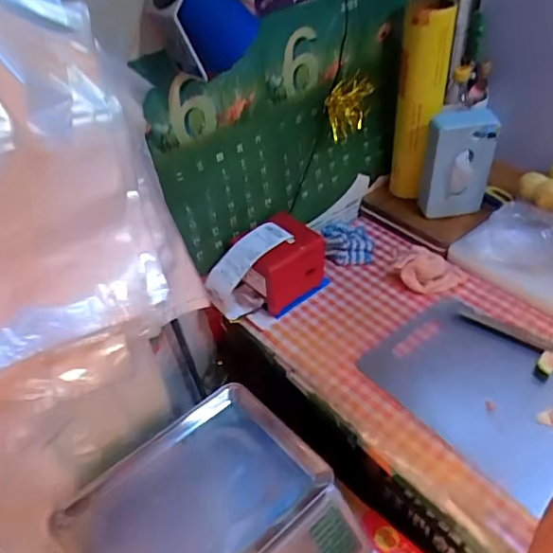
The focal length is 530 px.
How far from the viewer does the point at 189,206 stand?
2.744 ft

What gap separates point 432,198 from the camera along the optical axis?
100.2 cm

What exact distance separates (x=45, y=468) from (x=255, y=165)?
0.539m

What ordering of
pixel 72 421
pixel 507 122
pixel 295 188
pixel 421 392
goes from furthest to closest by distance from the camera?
pixel 507 122 > pixel 295 188 > pixel 421 392 > pixel 72 421

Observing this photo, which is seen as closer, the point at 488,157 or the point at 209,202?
the point at 209,202

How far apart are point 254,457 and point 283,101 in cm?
56.3

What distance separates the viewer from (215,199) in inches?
33.79

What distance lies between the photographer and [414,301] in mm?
938

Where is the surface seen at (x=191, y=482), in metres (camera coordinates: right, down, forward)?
(-0.126, 0.305, 0.786)

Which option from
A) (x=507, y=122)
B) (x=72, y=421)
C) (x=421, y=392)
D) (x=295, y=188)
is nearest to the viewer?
(x=72, y=421)

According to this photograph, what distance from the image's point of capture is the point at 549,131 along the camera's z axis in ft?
3.508

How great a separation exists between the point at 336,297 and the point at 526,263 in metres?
0.353

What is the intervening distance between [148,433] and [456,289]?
22.97 inches

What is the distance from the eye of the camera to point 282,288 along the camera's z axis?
2.850 ft

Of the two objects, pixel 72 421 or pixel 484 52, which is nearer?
pixel 72 421

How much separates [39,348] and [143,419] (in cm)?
44.0

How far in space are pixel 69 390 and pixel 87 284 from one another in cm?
16.3

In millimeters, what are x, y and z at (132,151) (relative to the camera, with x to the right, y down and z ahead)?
(-136, -118, 500)

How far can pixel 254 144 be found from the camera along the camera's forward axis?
2.787ft

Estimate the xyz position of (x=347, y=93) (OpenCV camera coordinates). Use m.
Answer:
(0.119, -0.304, 0.880)

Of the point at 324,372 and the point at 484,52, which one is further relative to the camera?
the point at 484,52

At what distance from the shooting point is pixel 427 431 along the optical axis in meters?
0.738

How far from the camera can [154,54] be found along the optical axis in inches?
25.62
